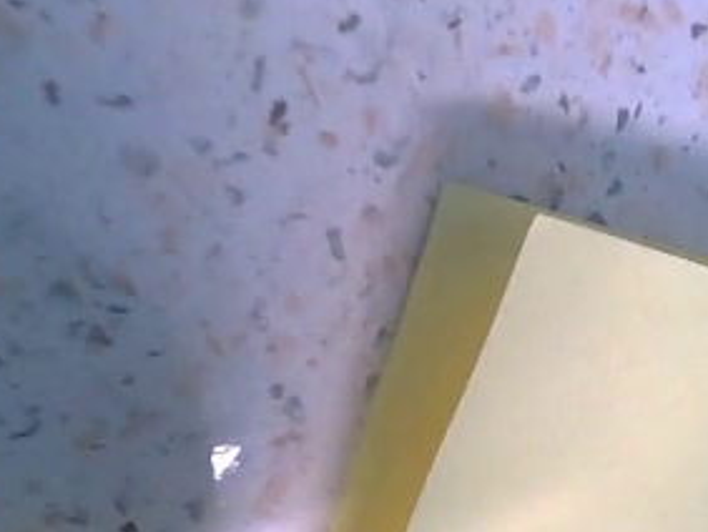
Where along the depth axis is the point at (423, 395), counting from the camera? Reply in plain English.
Close to 10 cm.
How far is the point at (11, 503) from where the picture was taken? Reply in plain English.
Estimated at 9 cm.
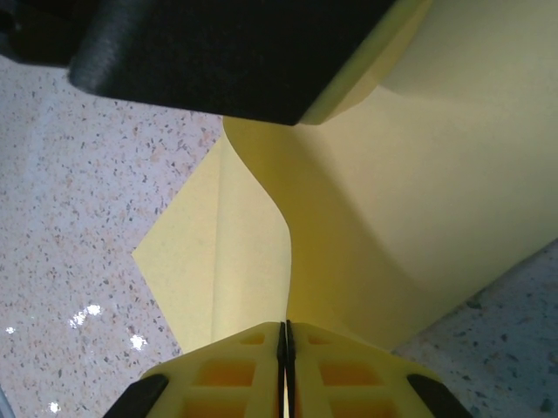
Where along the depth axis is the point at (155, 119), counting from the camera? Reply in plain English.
Close to 16 cm.
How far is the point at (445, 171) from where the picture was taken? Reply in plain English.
Estimated at 9 cm.
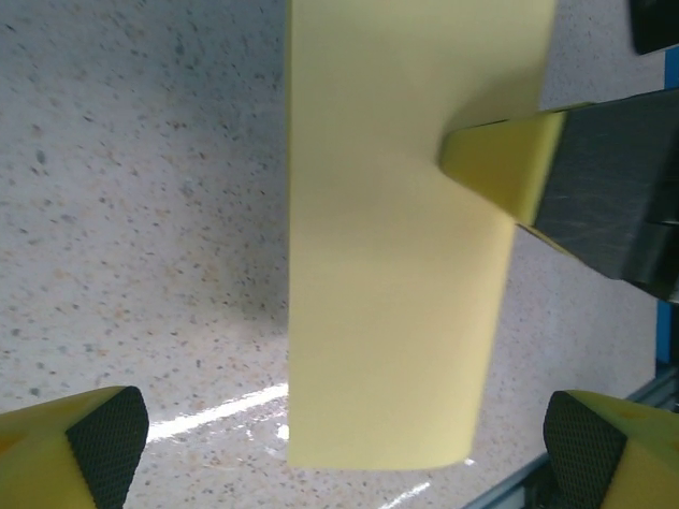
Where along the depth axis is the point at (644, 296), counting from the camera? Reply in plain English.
Close to 57 cm.
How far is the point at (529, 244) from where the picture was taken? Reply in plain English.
Estimated at 40 cm.
